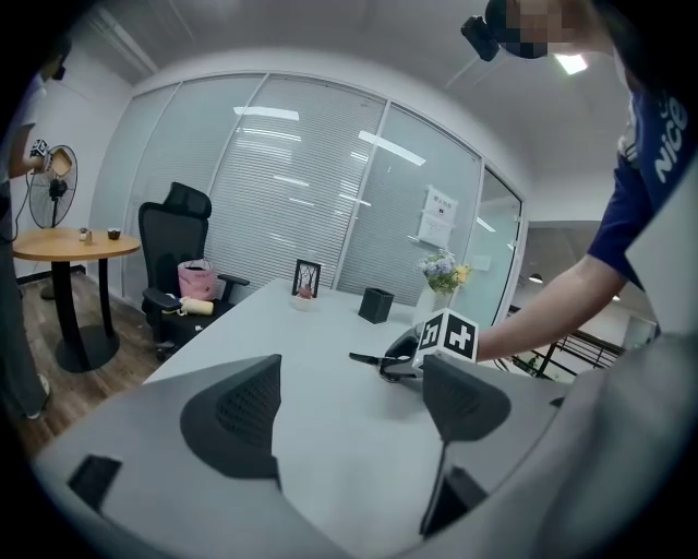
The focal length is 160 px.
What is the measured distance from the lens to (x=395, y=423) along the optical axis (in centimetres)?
19.9

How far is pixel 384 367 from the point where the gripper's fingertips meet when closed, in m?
0.251

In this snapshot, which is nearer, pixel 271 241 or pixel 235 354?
pixel 235 354

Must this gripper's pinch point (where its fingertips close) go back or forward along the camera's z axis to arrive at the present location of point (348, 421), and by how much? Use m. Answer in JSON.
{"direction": "forward", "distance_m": 0.078}

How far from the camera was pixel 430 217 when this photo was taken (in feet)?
4.010

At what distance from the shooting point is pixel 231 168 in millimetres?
899

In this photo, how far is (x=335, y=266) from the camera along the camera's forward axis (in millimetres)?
1158

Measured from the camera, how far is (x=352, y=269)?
1.187 metres

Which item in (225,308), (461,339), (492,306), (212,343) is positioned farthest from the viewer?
(492,306)

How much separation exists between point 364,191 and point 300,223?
0.511m

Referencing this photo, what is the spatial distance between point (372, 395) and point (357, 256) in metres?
0.996

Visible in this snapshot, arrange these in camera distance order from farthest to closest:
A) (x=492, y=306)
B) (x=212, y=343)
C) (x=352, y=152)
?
(x=492, y=306) → (x=352, y=152) → (x=212, y=343)

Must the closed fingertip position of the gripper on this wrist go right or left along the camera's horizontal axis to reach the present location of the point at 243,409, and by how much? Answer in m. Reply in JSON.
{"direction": "left", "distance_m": 0.050}

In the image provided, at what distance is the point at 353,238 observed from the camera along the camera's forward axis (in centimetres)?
115.0

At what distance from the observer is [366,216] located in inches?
44.87

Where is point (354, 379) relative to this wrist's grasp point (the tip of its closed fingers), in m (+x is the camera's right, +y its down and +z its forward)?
(-0.001, 0.138, 0.175)

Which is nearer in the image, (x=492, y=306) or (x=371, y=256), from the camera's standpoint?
(x=371, y=256)

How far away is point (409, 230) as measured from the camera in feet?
3.985

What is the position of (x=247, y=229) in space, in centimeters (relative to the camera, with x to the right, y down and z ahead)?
(-72.5, -34.3, 100.9)

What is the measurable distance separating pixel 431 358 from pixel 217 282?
54.58 inches

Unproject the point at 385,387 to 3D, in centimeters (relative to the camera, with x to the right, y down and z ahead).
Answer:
(6.5, 20.7, 27.9)

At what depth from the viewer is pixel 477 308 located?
1.667 metres

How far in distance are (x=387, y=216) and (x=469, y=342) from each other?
112.5cm

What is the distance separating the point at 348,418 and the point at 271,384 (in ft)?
0.643

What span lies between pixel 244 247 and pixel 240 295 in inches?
13.88

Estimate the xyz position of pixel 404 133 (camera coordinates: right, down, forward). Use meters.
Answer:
(0.436, -1.206, 1.068)

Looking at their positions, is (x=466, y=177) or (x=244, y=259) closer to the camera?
(x=244, y=259)
